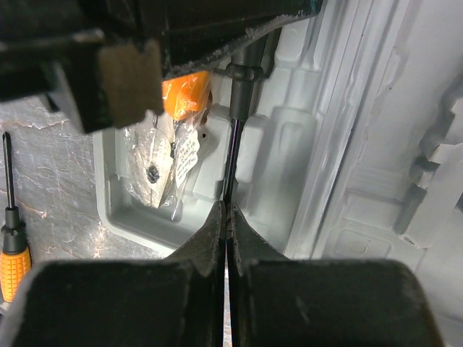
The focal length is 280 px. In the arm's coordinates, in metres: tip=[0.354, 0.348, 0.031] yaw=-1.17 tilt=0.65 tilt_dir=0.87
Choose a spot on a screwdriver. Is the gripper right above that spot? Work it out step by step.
Screwdriver: at (15, 258)
Going straight down, the gripper lands at: (236, 194)
Offset right in the picture ≈ -0.199 m
Offset up in the picture ≈ -0.083 m
Picture right, in the arm's axes = (cos(yaw), sin(yaw)) = (cos(-1.17), sin(-1.17)) = (0.390, -0.921)
Picture up, in the arm's axes = (-sin(yaw), cos(yaw)) = (0.921, 0.390)
Move = offset right × picture right + offset up × picture up = -0.199 × (0.390, -0.921) + (-0.083) × (0.921, 0.390) = (-0.154, 0.151) m
New position = tip + move = (0.354, 0.348) + (-0.154, 0.151) = (0.200, 0.499) m
Distance to move = √((-0.154)² + 0.151²) = 0.216 m
Lined up (within 0.02 m)? 0.216 ≥ 0.02, so no
